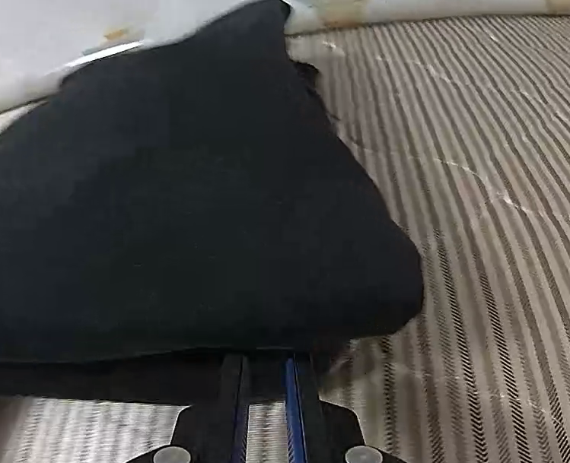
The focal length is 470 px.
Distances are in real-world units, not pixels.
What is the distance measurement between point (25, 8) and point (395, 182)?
1.733ft

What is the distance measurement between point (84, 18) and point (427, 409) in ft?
1.864

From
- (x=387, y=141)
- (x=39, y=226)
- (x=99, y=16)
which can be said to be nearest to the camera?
(x=39, y=226)

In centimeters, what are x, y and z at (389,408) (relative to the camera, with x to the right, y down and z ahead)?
(3.9, 6.5, 16.1)

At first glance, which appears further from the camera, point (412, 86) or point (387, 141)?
point (412, 86)

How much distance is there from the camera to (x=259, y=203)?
0.149 meters

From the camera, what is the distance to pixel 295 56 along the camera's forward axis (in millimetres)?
430

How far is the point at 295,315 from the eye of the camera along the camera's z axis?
0.421ft

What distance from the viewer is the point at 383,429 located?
0.508 ft

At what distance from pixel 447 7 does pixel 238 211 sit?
416 mm

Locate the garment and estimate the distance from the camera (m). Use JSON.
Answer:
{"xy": [143, 225], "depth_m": 0.145}

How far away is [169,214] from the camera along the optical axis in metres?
0.147

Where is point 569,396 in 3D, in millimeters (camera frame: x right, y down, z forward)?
(108, 61, 145)

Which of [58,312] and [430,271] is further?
[430,271]

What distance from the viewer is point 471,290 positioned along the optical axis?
19.4cm

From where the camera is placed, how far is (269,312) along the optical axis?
0.127 m

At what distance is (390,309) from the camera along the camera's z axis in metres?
0.129

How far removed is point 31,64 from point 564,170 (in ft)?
2.001
